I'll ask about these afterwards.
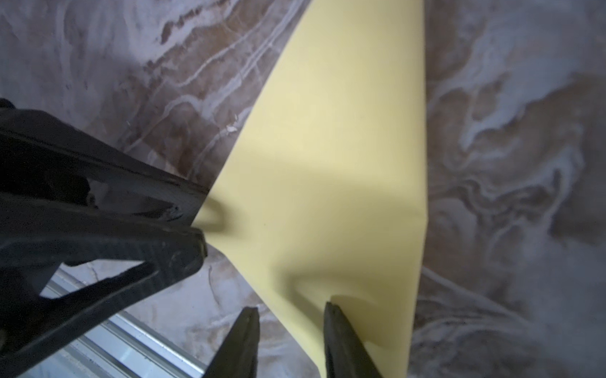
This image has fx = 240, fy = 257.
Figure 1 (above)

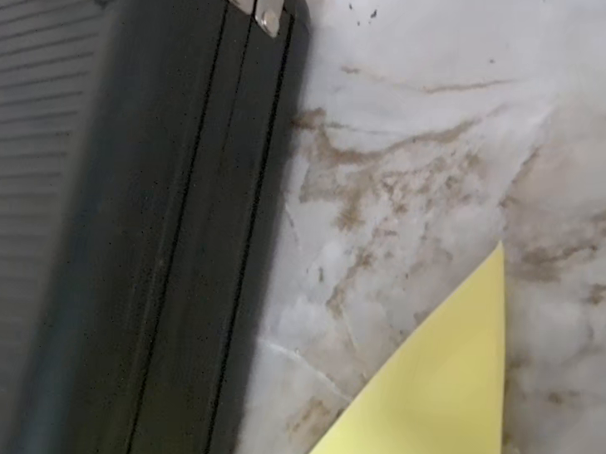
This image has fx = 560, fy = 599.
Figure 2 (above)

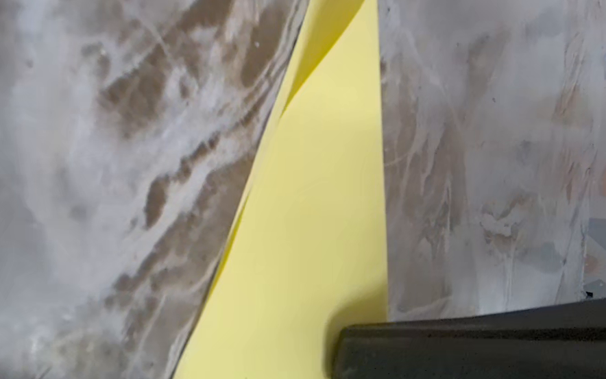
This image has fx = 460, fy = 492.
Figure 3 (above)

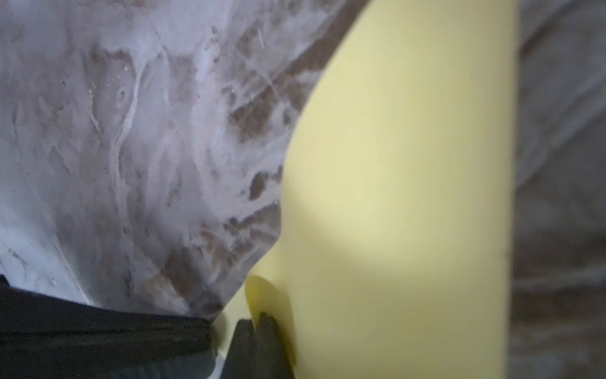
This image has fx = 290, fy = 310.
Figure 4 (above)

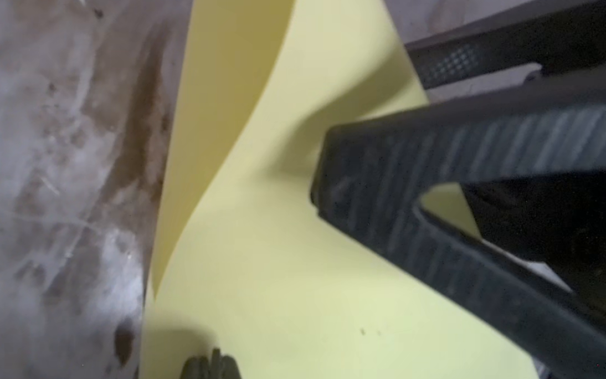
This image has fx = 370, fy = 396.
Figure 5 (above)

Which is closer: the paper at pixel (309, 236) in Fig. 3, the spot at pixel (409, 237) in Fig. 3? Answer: the paper at pixel (309, 236) in Fig. 3
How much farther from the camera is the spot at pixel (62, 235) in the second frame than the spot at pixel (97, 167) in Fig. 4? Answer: 2.4cm
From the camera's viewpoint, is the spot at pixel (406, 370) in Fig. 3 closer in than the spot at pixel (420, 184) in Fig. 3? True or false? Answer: true
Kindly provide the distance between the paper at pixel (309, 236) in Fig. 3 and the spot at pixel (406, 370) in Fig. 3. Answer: 4.3cm
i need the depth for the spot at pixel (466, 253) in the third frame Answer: 22.3cm
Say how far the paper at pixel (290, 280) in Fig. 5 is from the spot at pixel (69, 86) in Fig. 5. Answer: 7.3cm
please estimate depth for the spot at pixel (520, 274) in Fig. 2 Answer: 13.6cm
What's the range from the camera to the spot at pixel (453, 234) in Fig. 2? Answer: 15.1cm
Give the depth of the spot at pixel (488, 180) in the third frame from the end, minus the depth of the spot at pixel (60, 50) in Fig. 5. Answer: 16.8cm
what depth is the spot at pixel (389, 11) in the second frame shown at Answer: 18.8cm
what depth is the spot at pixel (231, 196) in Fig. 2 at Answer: 16.9cm
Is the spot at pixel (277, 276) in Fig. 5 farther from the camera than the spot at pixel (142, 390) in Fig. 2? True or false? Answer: false
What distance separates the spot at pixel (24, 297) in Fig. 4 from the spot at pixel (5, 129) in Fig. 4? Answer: 13.3cm
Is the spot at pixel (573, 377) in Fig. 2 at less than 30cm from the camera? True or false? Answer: true
